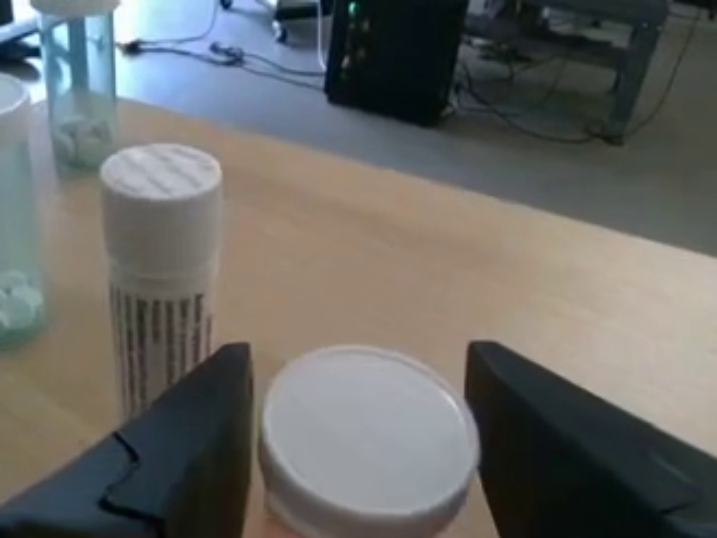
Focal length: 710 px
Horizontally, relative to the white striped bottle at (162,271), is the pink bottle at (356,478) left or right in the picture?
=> right
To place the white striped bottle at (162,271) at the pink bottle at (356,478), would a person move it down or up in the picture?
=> down
